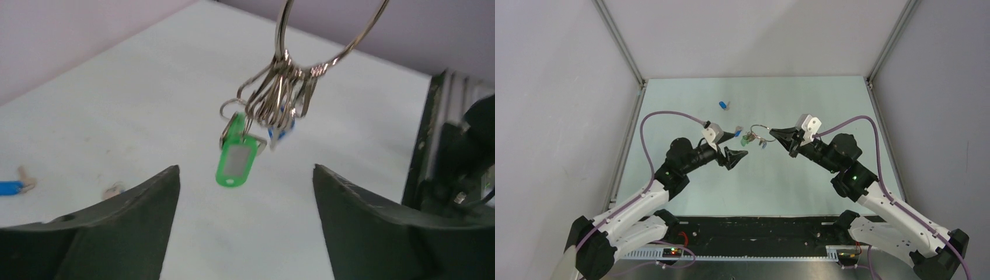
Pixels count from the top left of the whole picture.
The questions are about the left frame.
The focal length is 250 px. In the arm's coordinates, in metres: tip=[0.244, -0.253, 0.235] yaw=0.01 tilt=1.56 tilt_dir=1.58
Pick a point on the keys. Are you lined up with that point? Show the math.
Keys: at (274, 96)
Going straight down, the gripper lands at: (240, 267)
Error right in the image ≈ 0.013 m
Error up in the image ≈ 0.023 m
Image right, in the arm's axes = (cos(yaw), sin(yaw)) = (cos(0.01), sin(0.01)) = (1.000, 0.010)
Image up, in the arm's axes = (-sin(yaw), cos(yaw)) = (-0.010, 1.000)
Move = error right * image right + error up * image up = 0.013 * (1.000, 0.010) + 0.023 * (-0.010, 1.000) = (0.013, 0.023) m
Goal = tip + move = (0.244, -0.253) + (0.013, 0.023) = (0.257, -0.230) m
Length of the move = sqrt(0.013^2 + 0.023^2) = 0.026 m
Lined up (within 0.02 m)? 0.026 >= 0.02, so no
